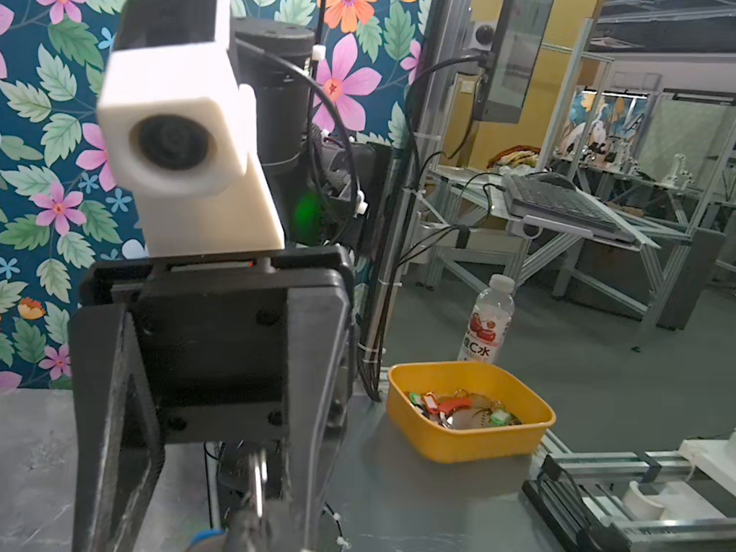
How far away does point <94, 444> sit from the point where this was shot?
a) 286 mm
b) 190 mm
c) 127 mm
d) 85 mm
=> c) 127 mm
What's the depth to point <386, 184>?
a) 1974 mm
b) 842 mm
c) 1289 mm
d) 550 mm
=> d) 550 mm
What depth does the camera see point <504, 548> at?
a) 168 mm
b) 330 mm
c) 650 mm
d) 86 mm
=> c) 650 mm
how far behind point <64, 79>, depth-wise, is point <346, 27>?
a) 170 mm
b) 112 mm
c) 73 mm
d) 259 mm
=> b) 112 mm
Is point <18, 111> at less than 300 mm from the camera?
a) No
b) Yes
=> a) No
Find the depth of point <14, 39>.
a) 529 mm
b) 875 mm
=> a) 529 mm
